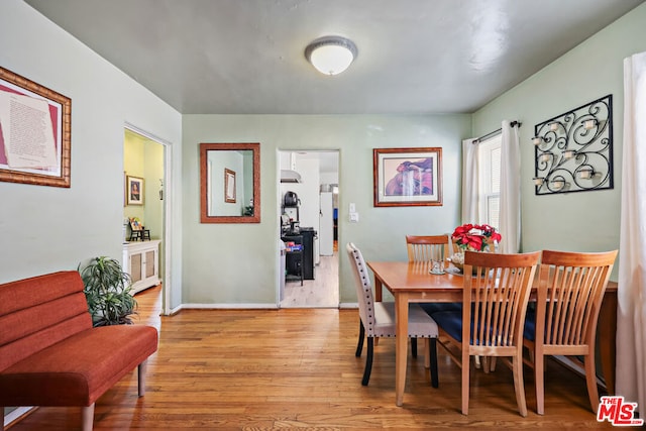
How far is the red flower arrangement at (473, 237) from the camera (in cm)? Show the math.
Edge pixels: (451, 236), (501, 238)
Actual span ≈ 37.7 cm
Span in pixels = √((501 - 451)² + (238 - 236)²) = 50 px
Focal length ≈ 300 px
Depth = focal length · actual span / span in pixels = 300 · 37.7 / 50 = 226.2 cm
